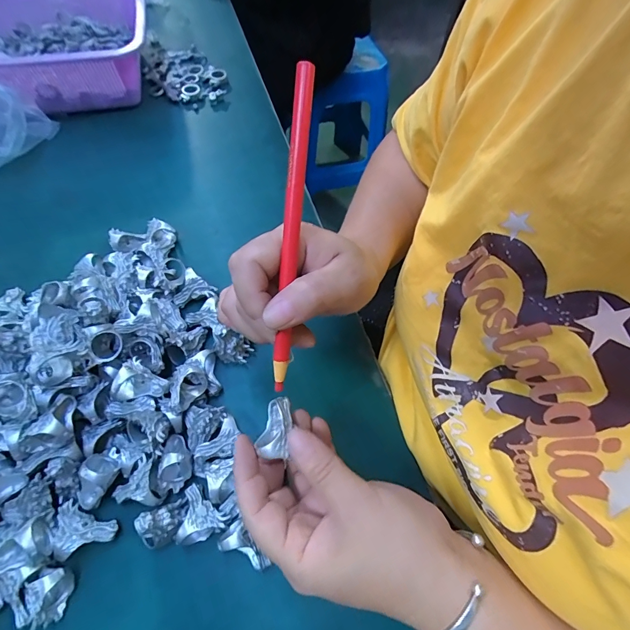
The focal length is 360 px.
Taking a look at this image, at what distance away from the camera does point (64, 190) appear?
425mm

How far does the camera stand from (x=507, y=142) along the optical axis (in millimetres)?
170

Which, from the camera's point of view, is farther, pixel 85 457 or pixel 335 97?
pixel 335 97

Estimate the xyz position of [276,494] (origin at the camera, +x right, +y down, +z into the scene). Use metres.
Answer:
(-0.023, 0.108, 0.219)

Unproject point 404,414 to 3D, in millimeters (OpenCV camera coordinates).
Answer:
(73, 80, 294)

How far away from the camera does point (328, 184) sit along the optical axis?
1197mm

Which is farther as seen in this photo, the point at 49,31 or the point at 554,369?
the point at 49,31

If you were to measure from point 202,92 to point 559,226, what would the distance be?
0.50 m

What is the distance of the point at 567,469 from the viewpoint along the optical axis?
0.15 m

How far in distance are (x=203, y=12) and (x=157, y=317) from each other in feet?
1.82

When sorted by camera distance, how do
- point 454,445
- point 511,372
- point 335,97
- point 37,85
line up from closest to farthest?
point 511,372
point 454,445
point 37,85
point 335,97

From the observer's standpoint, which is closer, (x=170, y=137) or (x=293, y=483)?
(x=293, y=483)

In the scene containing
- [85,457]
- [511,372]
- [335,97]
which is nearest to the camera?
[511,372]

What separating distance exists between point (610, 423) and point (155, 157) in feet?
1.61

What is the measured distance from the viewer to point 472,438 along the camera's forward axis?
20.0cm

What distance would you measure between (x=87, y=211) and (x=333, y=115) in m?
1.08

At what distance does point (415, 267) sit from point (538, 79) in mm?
112

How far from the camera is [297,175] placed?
0.607ft

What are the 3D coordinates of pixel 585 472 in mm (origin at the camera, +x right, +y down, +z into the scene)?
(105, 61, 141)

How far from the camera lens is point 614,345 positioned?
0.468ft

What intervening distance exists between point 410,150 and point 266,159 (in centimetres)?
21.6

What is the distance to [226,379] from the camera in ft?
1.04

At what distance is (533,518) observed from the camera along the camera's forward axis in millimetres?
163
